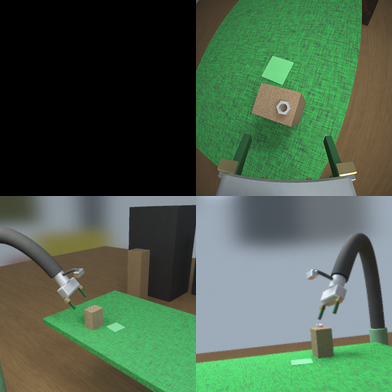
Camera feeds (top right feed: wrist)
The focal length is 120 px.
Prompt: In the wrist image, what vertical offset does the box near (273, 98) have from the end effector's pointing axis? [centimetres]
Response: 2.4 up

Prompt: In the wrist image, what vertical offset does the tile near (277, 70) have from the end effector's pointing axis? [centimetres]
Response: 4.6 up

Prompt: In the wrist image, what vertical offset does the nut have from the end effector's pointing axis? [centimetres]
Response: 1.8 up

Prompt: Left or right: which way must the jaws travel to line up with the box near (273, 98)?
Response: left

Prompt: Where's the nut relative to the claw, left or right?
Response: left

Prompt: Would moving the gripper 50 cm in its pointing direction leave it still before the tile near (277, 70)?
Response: No

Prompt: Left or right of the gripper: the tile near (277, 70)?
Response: left

